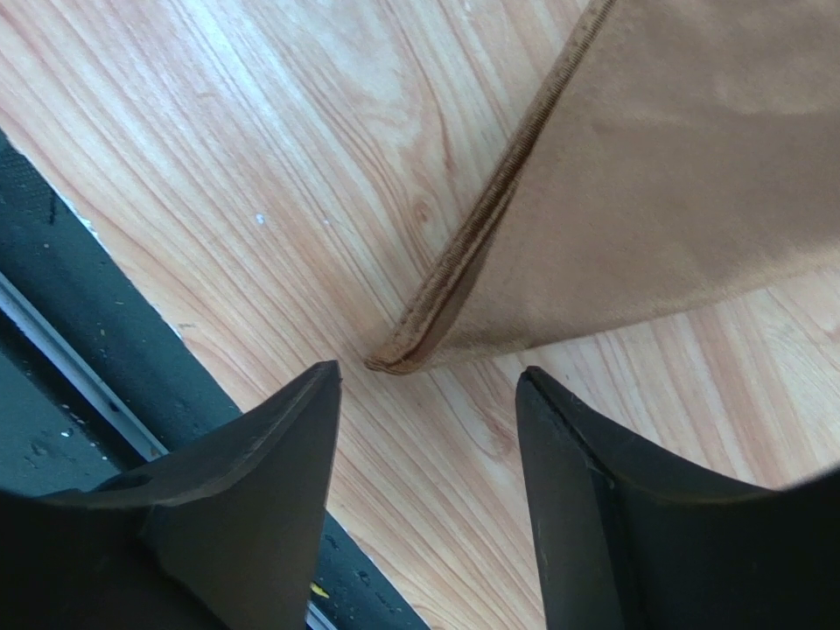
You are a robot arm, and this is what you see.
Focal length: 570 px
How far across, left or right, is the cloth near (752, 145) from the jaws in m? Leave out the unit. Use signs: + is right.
0.084

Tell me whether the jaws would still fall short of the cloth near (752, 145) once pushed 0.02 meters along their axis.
yes

